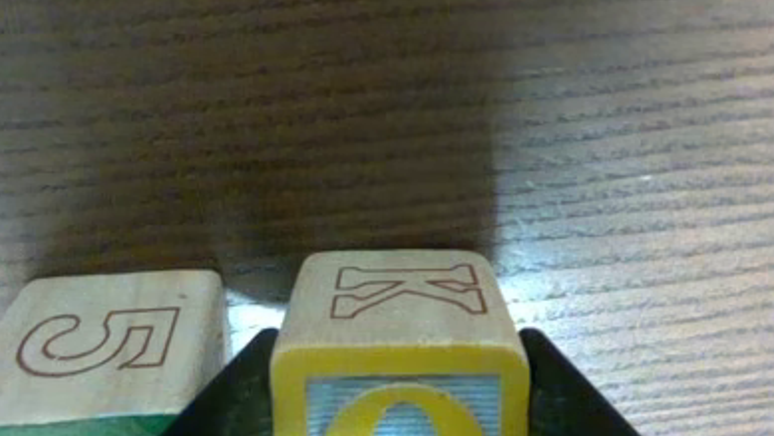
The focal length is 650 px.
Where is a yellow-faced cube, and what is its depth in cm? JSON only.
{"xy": [396, 359], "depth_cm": 7.4}
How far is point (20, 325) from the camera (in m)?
0.09
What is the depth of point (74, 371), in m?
0.08
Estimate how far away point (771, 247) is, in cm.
11.2
